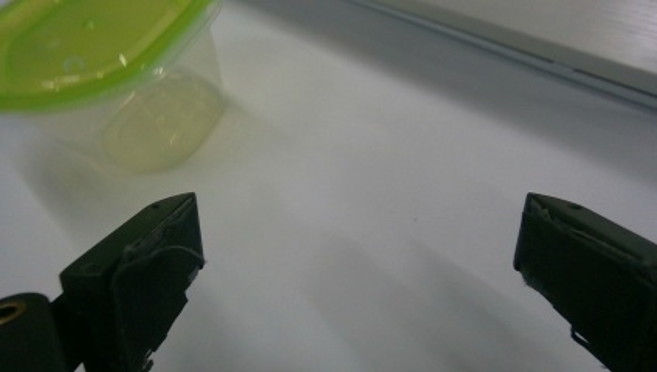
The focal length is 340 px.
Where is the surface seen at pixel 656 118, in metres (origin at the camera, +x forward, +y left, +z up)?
(0.149, -0.146, 0.030)

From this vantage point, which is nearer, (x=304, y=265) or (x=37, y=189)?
(x=304, y=265)

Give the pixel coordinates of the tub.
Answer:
[107,70]

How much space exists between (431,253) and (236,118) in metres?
0.12

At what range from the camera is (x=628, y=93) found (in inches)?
6.03

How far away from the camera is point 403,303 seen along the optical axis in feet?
0.40

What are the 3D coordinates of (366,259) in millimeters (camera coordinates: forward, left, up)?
(133, -15, -29)

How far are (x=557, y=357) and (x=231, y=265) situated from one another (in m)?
0.12

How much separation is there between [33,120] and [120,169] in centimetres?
8.3

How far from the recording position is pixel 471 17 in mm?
179

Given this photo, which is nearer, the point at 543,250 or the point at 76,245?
the point at 543,250

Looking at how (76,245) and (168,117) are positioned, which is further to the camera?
(168,117)

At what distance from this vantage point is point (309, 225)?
14.3cm

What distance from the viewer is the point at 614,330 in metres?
0.06

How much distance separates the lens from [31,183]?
177 millimetres

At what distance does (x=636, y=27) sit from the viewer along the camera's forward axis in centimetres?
16.0

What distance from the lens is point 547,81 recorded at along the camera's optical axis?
16.9 cm

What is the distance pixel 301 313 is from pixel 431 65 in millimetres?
145
